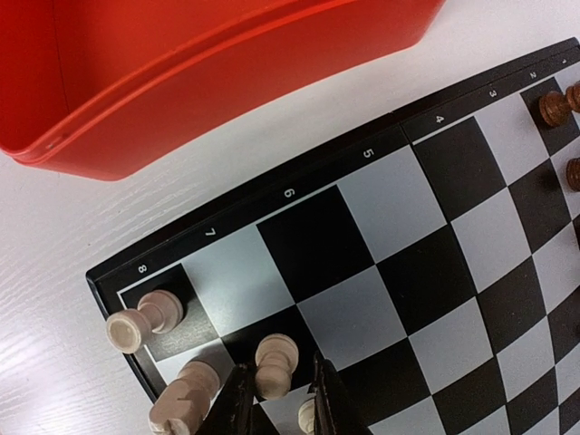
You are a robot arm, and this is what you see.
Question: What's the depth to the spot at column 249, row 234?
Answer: The camera is separated from the spot at column 249, row 234 by 11.0 centimetres.

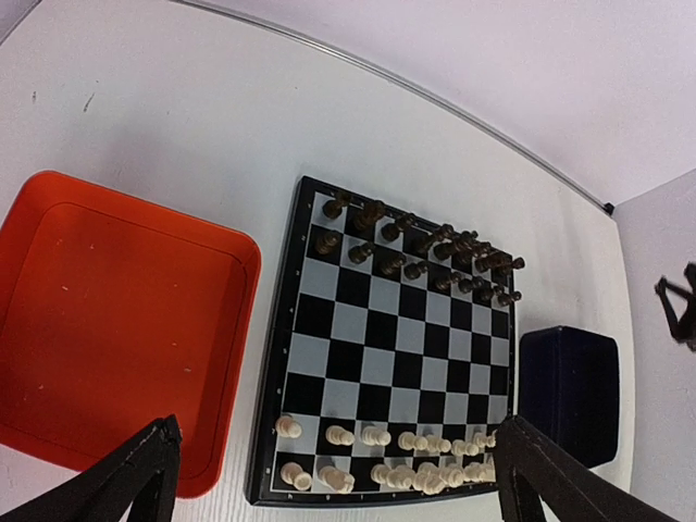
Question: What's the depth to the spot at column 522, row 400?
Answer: The camera is separated from the spot at column 522, row 400 by 38.5 centimetres.

